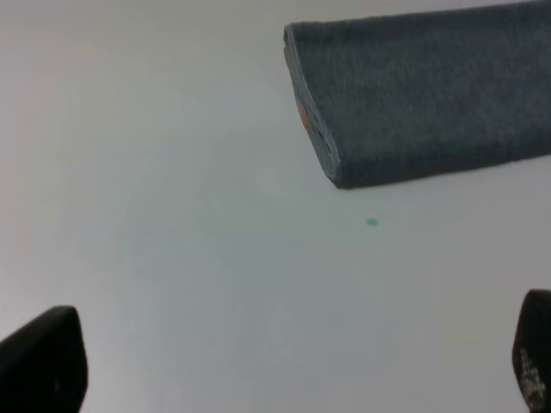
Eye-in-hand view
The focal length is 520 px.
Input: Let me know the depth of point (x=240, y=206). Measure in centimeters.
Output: 43.1
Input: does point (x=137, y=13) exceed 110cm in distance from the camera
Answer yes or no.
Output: no
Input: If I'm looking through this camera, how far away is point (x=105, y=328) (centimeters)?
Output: 10.7
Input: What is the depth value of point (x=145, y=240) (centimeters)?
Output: 40.3
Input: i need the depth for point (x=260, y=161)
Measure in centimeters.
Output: 46.2
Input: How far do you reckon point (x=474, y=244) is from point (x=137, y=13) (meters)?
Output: 0.418
